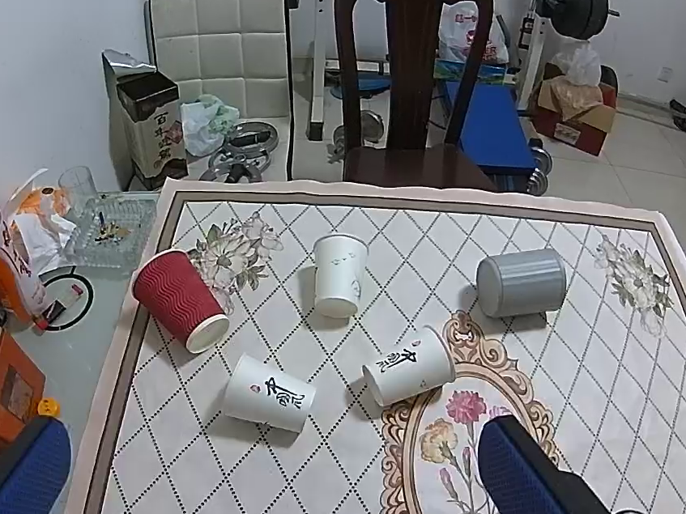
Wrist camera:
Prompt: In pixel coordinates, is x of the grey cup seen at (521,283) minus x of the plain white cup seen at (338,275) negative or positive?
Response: positive

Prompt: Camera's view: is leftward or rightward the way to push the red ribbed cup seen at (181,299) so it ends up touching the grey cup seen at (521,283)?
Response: rightward

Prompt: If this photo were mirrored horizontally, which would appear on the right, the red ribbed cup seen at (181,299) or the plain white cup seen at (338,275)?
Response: the red ribbed cup

